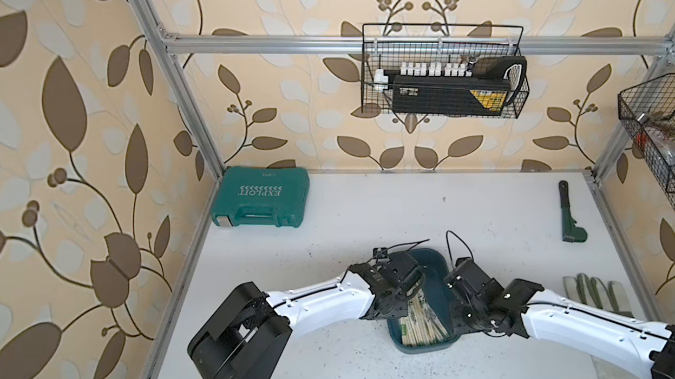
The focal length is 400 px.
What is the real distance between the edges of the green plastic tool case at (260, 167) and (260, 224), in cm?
17.6
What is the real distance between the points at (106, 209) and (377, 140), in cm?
68.2
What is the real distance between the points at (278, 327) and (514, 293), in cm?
36.3
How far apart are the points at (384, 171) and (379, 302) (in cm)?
68.0
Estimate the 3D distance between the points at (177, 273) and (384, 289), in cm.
69.8
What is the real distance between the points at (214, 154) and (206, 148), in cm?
3.5
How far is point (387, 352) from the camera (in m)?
0.886
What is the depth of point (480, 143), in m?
1.183
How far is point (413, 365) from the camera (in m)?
0.865
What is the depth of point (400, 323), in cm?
90.8
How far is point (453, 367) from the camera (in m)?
0.862
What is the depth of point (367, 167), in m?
1.244
